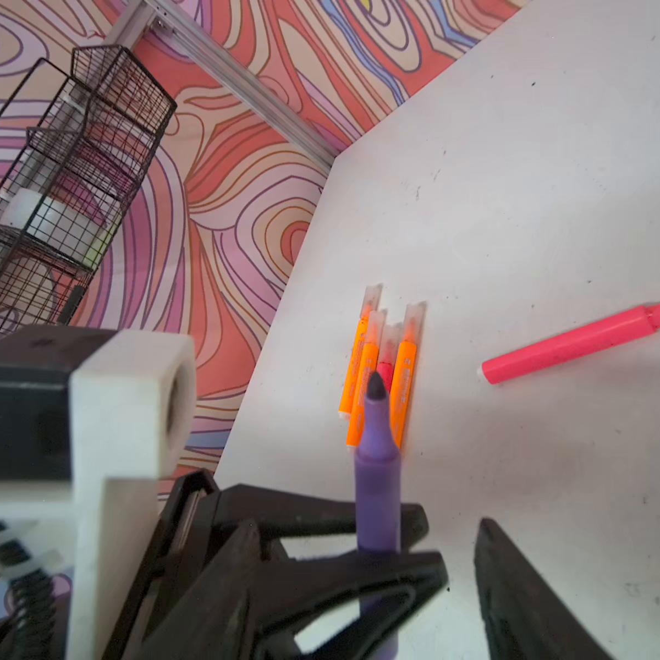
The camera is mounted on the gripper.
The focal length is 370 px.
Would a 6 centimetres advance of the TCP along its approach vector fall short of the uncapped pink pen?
yep
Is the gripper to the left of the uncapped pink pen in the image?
yep
